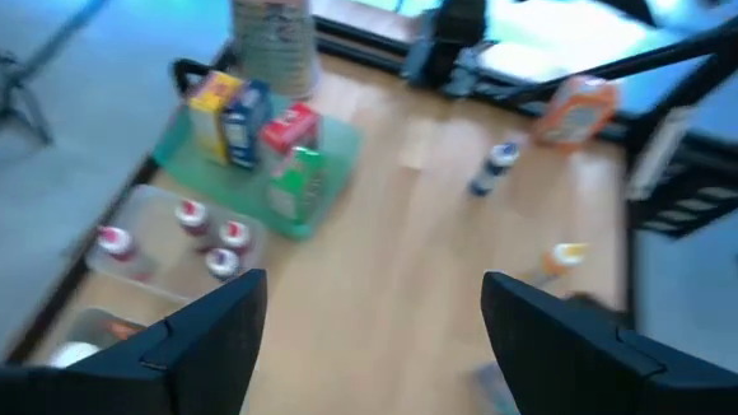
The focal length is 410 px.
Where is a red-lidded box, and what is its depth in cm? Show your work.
Location: (293, 130)
Opposite edges: (274, 149), (319, 115)
Size in pixels = sqrt((319 - 274)**2 + (149 - 115)**2) = 56 px
True size ~ 7.7 cm
Depth = focal length * true size / size in pixels = 410 * 7.7 / 56 = 56.4 cm
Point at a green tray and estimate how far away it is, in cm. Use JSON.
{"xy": [233, 186], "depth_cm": 62.7}
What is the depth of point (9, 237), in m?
1.415
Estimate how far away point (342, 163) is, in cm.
62.2
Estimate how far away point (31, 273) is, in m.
1.363
